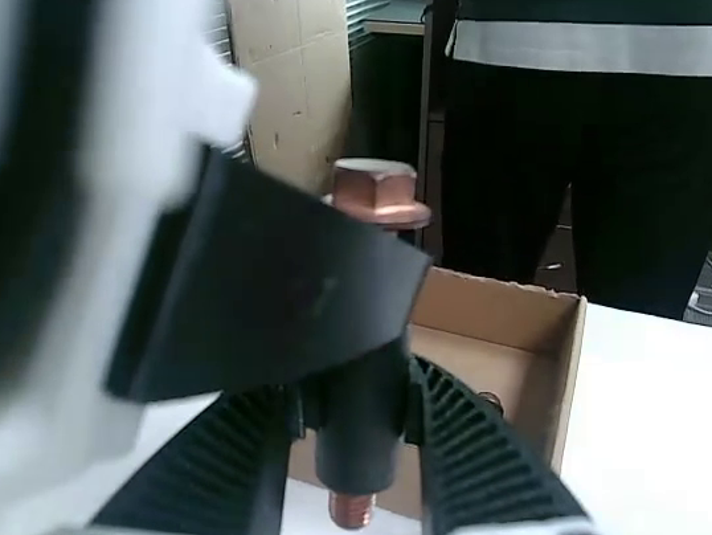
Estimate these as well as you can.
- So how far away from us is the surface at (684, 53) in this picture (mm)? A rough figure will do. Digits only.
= 601
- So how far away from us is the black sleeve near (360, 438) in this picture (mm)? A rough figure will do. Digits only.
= 131
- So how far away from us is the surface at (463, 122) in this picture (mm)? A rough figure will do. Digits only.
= 804
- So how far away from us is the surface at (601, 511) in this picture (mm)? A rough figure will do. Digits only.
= 297
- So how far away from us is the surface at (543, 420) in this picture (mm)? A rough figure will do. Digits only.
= 347
